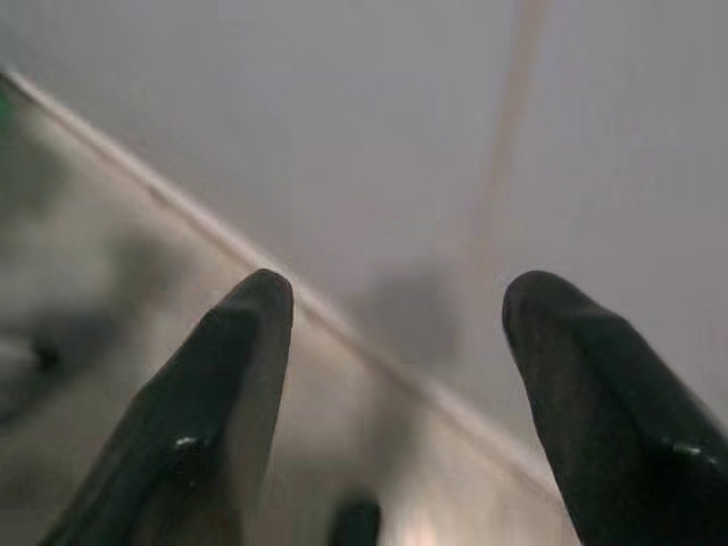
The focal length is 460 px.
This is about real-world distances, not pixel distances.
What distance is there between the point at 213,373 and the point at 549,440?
0.194ft

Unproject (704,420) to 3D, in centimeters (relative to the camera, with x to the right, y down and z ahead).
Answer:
(4.3, 1.9, 5.8)

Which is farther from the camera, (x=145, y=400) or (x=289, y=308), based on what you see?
(x=289, y=308)

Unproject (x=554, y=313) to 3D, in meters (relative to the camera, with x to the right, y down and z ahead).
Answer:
(0.033, 0.008, 0.079)

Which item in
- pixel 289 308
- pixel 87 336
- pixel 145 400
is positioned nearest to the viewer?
pixel 145 400

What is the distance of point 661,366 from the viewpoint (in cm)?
6.5

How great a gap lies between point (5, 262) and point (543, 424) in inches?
40.80

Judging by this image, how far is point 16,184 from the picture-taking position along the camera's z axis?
895mm

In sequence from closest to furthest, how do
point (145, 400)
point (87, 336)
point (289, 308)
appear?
point (145, 400) < point (289, 308) < point (87, 336)

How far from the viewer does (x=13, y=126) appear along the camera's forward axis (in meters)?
0.94

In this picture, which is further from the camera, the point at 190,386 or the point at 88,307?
the point at 88,307

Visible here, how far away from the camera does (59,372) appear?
81.4 cm

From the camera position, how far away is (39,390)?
0.81m

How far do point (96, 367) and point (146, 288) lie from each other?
0.16 metres

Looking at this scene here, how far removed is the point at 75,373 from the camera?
812mm

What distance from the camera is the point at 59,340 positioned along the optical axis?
2.698ft

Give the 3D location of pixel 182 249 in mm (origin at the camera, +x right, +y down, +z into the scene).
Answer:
(-333, -34, 841)

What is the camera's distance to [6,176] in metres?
0.90

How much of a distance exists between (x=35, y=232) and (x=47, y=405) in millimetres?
320

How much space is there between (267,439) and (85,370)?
0.90 m

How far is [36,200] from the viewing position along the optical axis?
0.88 meters

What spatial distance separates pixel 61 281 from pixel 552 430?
3.156 feet
